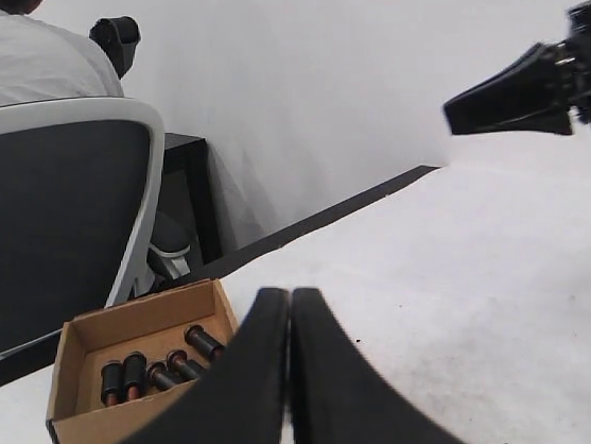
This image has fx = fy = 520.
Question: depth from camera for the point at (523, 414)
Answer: 38.8 cm

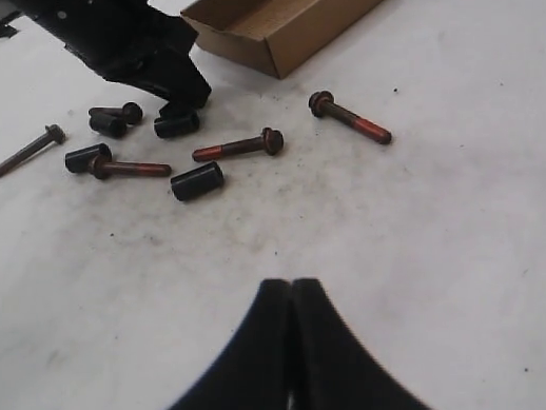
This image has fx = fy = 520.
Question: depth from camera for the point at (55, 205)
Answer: 41.2 cm

